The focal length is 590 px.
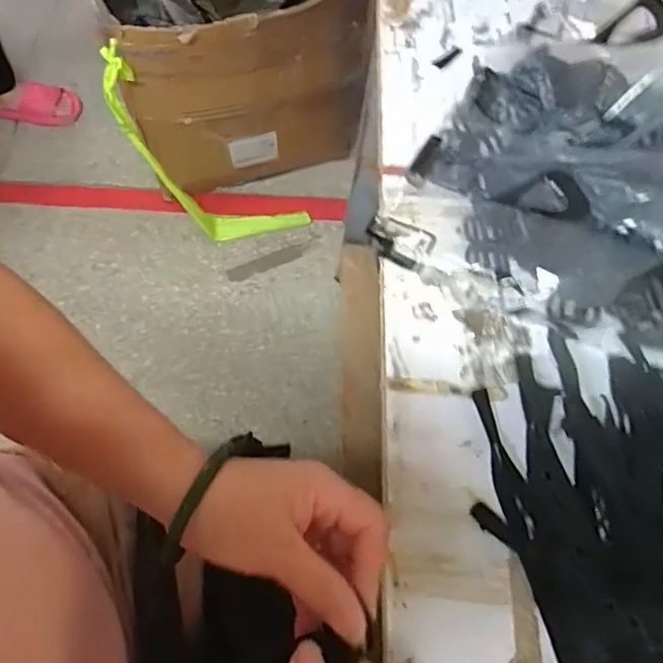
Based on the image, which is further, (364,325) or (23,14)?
(23,14)

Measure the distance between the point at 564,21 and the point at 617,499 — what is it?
344mm

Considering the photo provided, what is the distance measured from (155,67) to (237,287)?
501 mm

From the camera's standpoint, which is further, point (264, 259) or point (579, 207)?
point (264, 259)

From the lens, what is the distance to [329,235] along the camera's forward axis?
1.30 metres

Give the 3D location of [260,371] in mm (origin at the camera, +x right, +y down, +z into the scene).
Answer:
(-152, 76, 1221)

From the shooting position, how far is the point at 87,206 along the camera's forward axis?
1.29 metres

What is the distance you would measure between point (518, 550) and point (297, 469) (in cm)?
18.4

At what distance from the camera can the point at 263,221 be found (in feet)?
4.26

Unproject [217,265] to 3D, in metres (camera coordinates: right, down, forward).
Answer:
(-0.253, -0.149, 1.260)

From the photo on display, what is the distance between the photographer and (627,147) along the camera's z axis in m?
0.46

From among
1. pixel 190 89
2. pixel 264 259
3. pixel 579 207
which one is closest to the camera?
pixel 579 207

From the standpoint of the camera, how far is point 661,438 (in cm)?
45.3

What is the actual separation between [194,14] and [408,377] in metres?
0.73

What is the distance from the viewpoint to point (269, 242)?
4.204ft

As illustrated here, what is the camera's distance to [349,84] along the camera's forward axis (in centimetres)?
105.6

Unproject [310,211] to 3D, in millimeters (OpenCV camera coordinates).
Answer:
(-50, -276, 1312)

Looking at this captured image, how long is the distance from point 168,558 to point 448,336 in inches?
10.10

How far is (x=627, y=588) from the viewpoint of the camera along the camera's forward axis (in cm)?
41.6

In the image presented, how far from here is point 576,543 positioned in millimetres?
431

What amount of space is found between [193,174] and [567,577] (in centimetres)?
101.9

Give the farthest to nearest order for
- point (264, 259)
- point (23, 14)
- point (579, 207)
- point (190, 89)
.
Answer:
point (23, 14) → point (264, 259) → point (190, 89) → point (579, 207)

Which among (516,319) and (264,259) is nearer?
(516,319)
